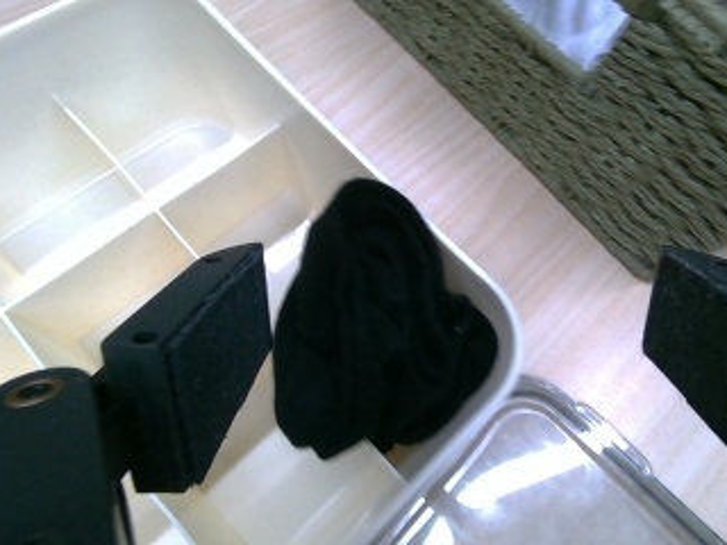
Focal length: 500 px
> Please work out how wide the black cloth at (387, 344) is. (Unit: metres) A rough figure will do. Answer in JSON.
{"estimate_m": 0.06}
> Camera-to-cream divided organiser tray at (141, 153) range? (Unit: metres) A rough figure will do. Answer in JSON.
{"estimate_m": 0.23}
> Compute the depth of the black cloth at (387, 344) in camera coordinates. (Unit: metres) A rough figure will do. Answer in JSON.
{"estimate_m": 0.14}
